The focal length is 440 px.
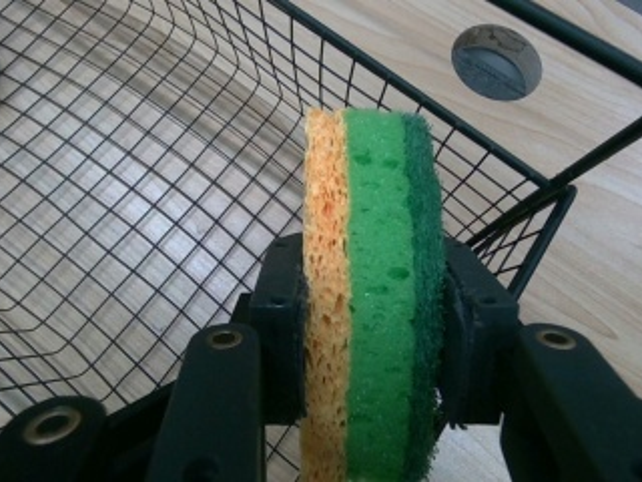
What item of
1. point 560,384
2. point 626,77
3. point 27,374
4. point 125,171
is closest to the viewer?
point 560,384

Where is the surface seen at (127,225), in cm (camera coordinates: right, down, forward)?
(-8.4, -0.6, 19.0)

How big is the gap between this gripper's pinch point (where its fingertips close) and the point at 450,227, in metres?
0.101

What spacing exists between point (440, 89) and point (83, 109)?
0.173m

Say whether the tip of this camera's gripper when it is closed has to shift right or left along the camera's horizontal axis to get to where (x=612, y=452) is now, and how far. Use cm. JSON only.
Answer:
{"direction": "right", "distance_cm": 2.3}

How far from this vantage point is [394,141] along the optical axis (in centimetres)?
8.9

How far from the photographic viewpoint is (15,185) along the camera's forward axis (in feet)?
0.629

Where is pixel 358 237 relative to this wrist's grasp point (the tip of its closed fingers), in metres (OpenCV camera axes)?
(-0.004, -0.009, -0.030)

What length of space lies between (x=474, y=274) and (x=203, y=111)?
16.4 centimetres

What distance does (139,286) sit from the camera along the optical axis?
0.597ft

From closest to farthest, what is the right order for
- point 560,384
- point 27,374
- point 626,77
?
point 560,384 < point 626,77 < point 27,374

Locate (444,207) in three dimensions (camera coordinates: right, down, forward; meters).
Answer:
(0.055, -0.015, 0.194)

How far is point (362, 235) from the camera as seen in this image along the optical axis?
3.22 inches

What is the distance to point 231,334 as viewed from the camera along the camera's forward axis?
74mm

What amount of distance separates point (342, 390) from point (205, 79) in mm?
181

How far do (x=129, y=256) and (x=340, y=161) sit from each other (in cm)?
13.2

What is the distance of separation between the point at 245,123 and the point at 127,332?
0.107m

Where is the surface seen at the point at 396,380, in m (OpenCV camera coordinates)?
(0.014, 0.025, 0.078)

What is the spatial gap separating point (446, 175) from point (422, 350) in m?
0.143

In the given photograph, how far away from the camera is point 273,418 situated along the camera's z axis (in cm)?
8.1

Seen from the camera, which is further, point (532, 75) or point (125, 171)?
point (532, 75)

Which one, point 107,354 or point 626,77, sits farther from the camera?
point 107,354

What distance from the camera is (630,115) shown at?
22.3 cm

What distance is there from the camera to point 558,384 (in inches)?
2.37

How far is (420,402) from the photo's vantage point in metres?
0.080

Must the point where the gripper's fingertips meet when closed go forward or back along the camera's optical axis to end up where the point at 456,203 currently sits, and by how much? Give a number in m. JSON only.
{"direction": "forward", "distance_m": 0.090}

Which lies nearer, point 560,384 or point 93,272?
point 560,384
